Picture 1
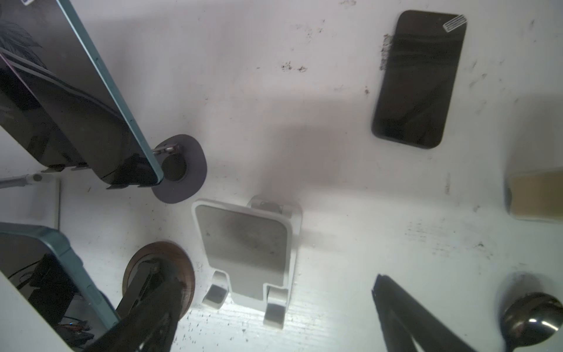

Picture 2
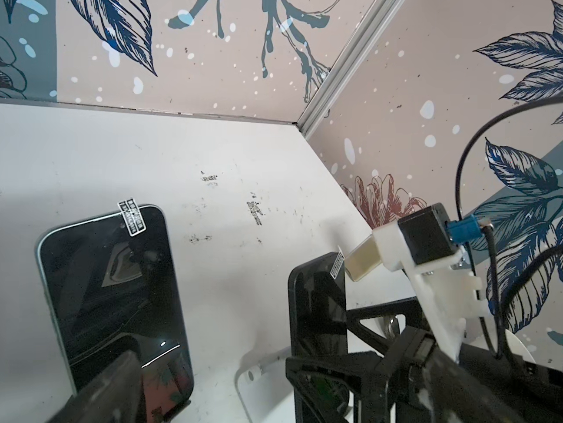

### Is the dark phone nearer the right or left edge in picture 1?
right

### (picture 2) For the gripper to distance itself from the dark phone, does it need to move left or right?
right

